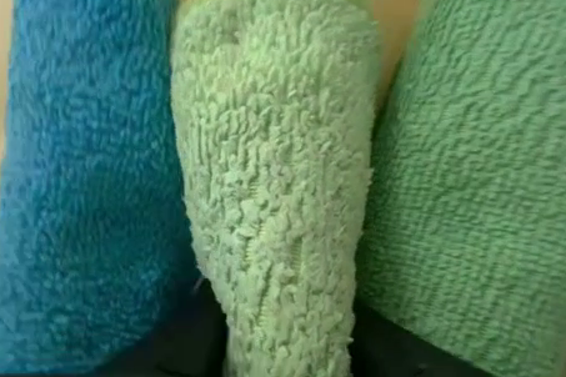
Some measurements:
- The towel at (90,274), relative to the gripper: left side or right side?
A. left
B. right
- A. left
